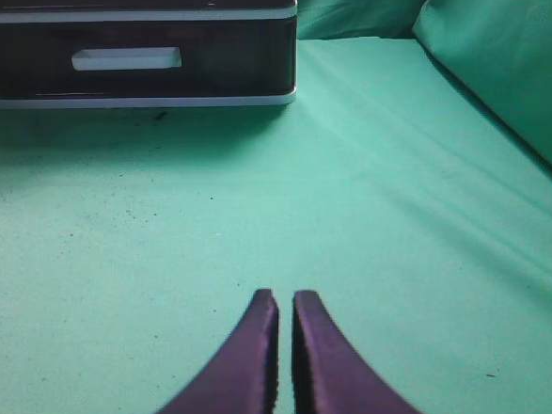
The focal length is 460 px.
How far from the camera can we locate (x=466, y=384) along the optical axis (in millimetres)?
239

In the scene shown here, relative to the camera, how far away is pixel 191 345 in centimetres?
26.7

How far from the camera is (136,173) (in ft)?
1.33

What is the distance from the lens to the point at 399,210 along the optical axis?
348mm

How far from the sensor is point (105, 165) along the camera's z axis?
419 mm

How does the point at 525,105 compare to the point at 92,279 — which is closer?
the point at 92,279

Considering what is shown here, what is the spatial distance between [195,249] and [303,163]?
0.430 ft

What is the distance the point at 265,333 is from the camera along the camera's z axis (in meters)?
0.09

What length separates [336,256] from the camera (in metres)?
0.31

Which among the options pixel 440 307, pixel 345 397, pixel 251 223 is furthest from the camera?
pixel 251 223

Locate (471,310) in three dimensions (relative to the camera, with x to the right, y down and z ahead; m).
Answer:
(0.115, 0.060, 0.275)

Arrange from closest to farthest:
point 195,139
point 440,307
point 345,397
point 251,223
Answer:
point 345,397 → point 440,307 → point 251,223 → point 195,139

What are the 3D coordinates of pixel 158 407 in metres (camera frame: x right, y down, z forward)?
(-0.059, 0.101, 0.240)

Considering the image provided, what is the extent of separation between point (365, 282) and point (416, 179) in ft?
0.40

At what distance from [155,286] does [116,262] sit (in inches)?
1.57

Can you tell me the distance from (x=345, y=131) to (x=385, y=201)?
112 millimetres

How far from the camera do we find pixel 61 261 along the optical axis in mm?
326

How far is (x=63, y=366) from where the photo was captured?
26.2 centimetres

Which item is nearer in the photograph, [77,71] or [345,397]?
[345,397]

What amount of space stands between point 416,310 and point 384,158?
16.3cm

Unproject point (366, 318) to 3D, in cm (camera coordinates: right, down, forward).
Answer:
(5.3, 6.5, 27.4)

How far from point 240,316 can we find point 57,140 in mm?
293

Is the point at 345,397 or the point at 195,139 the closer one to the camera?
the point at 345,397
